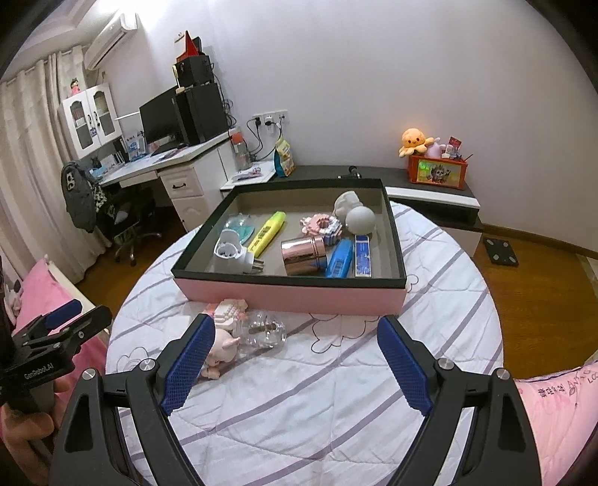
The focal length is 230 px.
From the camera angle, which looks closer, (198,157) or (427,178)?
(427,178)

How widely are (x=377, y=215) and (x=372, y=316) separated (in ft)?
0.654

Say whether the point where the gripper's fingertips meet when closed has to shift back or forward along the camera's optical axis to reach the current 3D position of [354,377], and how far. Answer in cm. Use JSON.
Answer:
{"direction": "forward", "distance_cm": 6.4}

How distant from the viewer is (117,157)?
176.5 cm

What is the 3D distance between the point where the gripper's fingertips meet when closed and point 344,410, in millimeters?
118

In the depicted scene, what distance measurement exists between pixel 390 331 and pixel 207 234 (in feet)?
1.043

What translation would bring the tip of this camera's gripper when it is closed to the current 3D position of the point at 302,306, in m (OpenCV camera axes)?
(0.008, 0.019, 0.124)

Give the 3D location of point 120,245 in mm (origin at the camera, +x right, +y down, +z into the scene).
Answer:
(-1876, -121, 1961)

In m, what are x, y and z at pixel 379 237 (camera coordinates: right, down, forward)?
(0.128, -0.028, 0.332)

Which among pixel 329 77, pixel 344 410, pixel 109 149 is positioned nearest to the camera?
pixel 344 410

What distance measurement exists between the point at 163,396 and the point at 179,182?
1.355 meters

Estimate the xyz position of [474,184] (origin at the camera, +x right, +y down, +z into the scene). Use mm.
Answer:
(1165, -462, 1101)

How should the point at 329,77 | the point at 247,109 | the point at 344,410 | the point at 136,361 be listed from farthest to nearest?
the point at 247,109 → the point at 329,77 → the point at 136,361 → the point at 344,410

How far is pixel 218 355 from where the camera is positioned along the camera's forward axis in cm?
20.7

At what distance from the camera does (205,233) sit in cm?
34.2

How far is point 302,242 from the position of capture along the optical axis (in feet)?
0.918

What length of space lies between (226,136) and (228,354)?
142.9 cm

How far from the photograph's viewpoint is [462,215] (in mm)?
951

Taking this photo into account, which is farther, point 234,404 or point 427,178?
point 427,178

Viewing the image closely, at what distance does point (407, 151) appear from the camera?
100.5 cm

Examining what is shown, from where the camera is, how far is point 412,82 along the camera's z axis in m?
0.867

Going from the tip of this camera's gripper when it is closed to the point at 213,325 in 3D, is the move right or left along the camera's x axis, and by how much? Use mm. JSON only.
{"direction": "left", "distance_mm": 43}

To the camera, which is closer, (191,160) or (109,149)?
(191,160)

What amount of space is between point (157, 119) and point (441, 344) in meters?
1.986

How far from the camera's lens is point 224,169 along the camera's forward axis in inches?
52.51

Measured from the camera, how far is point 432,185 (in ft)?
3.415

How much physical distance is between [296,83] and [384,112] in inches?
21.32
